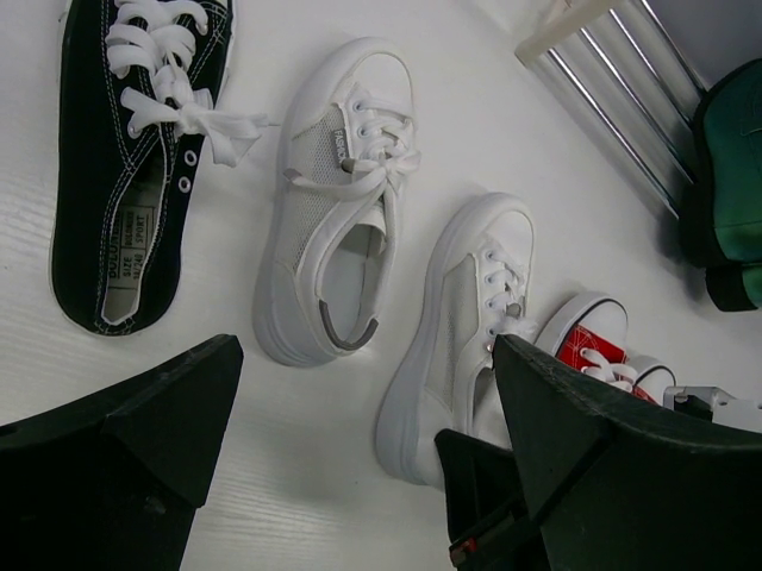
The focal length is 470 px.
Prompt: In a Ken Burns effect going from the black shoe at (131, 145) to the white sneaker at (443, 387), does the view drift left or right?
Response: right

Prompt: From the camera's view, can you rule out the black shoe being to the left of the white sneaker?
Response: no

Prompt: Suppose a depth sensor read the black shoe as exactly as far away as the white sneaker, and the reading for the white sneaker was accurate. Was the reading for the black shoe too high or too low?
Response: too high

